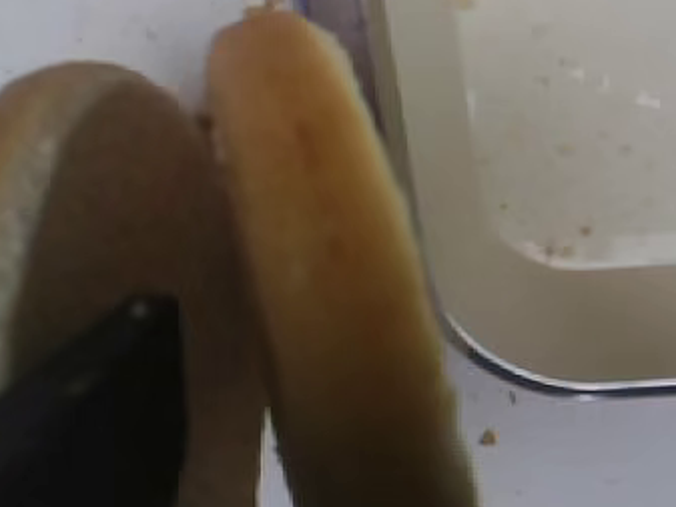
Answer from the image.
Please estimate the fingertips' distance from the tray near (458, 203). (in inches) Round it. 2 inches.
